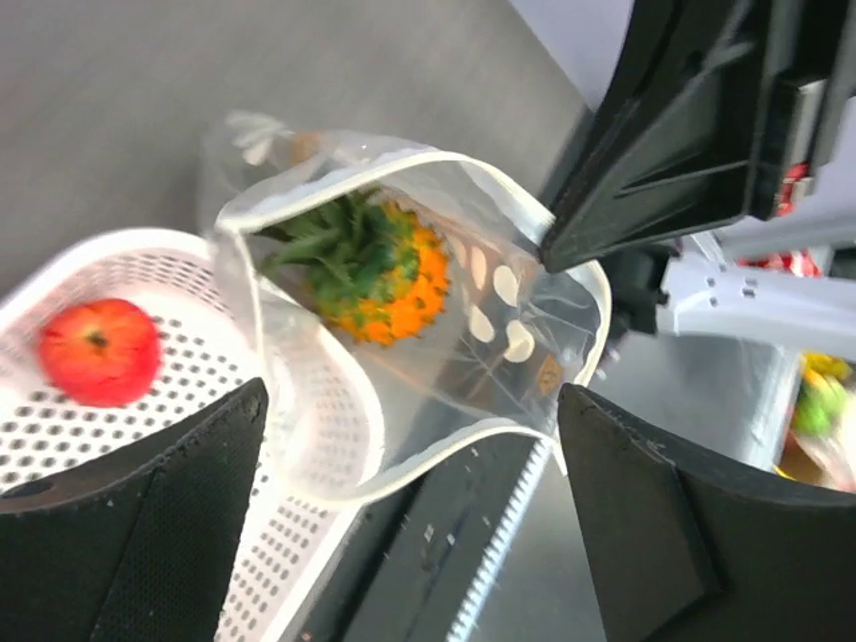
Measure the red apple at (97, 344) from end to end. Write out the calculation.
Actual size: about 6.3 cm
Endpoints: (91, 303), (108, 406)
Size in pixels = sqrt((108 - 91)^2 + (406 - 303)^2) = 104 px
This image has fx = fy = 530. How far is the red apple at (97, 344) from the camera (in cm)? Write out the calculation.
Depth = focal length * actual size / size in pixels = 530 * 6.3 / 104 = 32.1 cm
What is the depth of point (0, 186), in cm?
33.7
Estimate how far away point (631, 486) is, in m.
0.098
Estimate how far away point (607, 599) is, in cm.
11.1
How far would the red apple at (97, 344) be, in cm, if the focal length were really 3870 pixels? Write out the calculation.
Depth = focal length * actual size / size in pixels = 3870 * 6.3 / 104 = 234.4 cm
